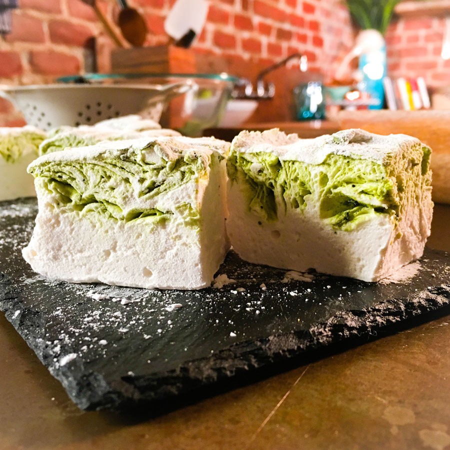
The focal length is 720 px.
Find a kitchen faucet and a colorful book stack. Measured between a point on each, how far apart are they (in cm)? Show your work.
Kitchen faucet: pixel (260, 81), depth ≈ 235.7 cm
Colorful book stack: pixel (406, 93), depth ≈ 284.0 cm
Offset in the image plane ≈ 59.9 cm
Depth offset = 284.0 - 235.7 = 48.3 cm
Distance = √(offset in the image plane² + depth offset²) = √(59.9² + 48.3²) = 76.9 cm
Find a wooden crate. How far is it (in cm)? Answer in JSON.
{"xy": [153, 60], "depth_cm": 171.4}
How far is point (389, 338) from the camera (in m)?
0.993
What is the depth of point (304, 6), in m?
2.573
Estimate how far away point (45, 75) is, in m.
1.742
